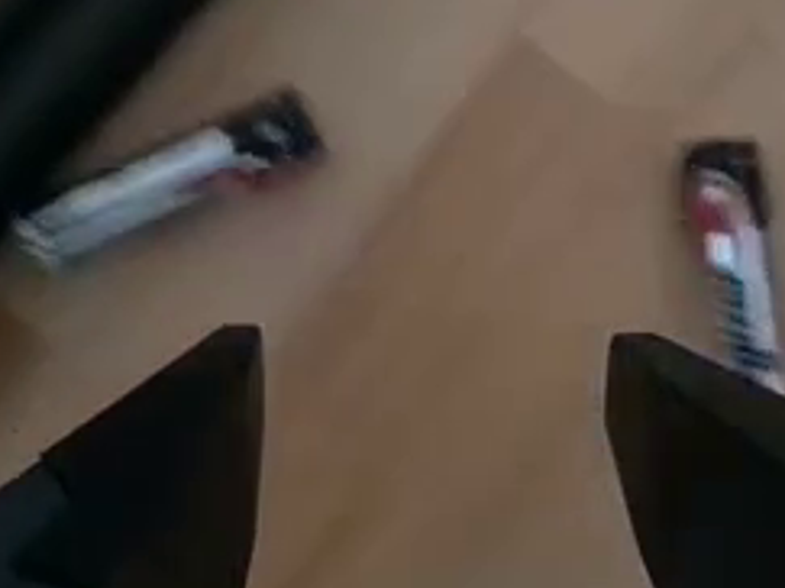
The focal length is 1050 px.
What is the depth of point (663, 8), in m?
0.149
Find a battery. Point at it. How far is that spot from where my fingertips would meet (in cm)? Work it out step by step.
Where the fingertips would meet: at (433, 375), depth ≈ 11.0 cm
Battery: at (224, 159), depth ≈ 14.6 cm
Forward = object depth - fingertip depth = 14.6 - 11.0 = 3.6 cm
Right of the fingertips ≈ -2.6 cm
Down from the fingertips ≈ -2.4 cm
Distance = sqrt(forward^2 + right^2 + down^2) = sqrt(3.6^2 + (-2.6)^2 + (-2.4)^2) = 5.0 cm
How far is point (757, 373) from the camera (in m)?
0.131
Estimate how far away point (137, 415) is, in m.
0.082
